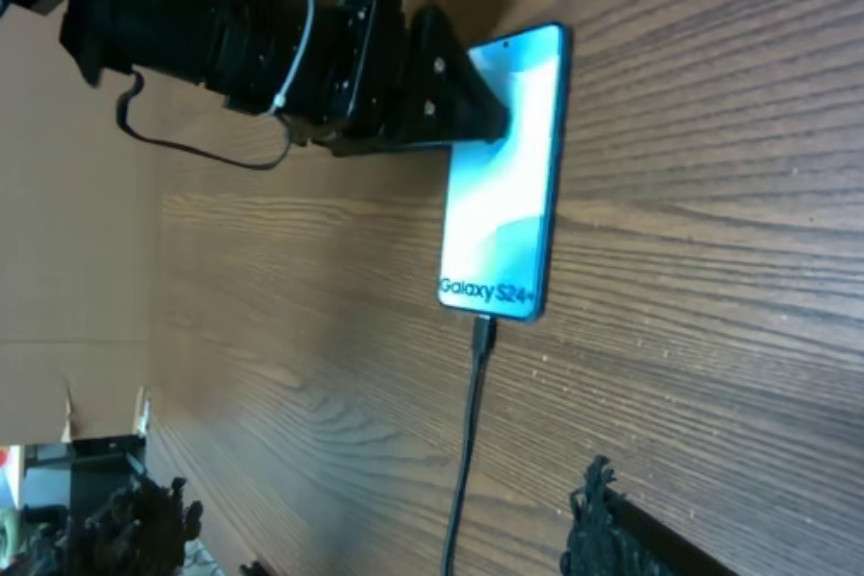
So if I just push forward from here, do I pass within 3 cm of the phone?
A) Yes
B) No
B
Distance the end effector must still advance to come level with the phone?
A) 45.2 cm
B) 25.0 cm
B
